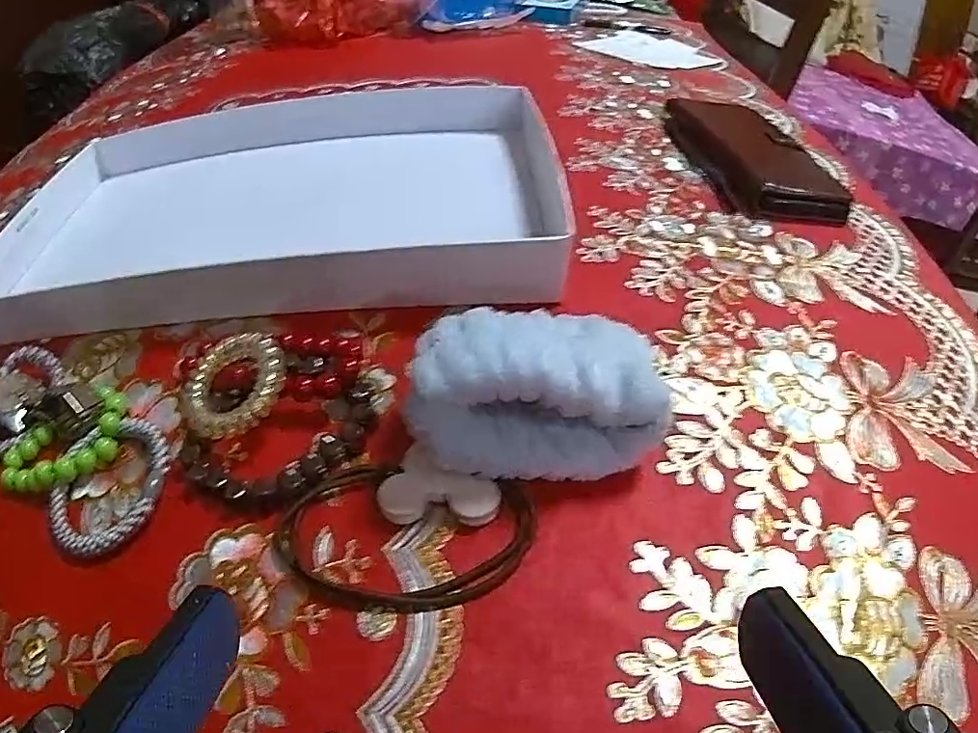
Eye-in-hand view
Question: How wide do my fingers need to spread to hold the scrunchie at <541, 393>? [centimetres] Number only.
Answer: 5.2

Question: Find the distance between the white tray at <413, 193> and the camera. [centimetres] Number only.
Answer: 31.9

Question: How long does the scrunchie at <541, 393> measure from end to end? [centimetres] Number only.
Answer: 7.8

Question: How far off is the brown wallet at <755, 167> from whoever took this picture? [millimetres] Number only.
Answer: 318

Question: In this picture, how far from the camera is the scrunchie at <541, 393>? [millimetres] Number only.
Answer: 166

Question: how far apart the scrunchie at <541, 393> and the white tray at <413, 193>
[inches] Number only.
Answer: 8.0

